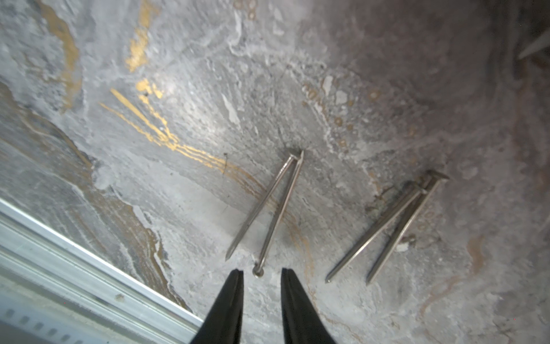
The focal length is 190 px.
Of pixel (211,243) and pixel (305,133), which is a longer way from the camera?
pixel (211,243)
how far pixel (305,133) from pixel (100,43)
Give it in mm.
81
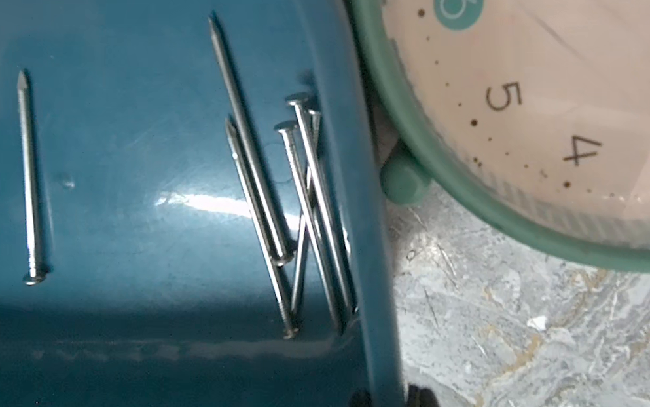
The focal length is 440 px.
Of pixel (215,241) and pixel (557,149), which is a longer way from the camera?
pixel (215,241)
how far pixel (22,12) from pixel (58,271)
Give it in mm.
86
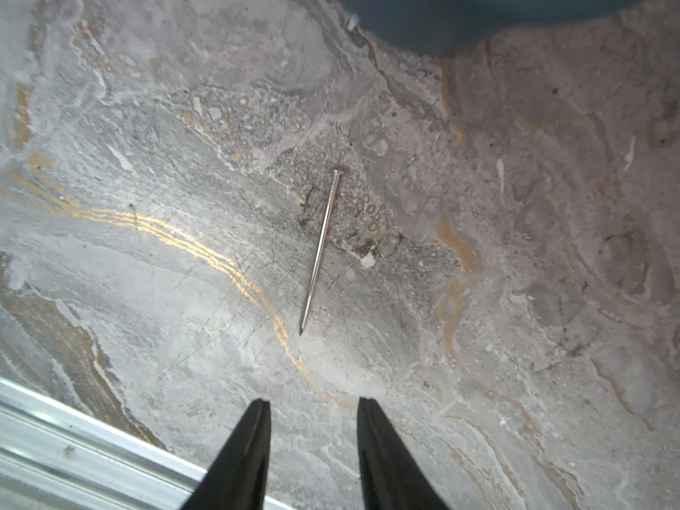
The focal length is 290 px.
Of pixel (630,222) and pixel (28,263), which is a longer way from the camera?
pixel (630,222)
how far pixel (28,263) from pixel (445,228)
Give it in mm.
184
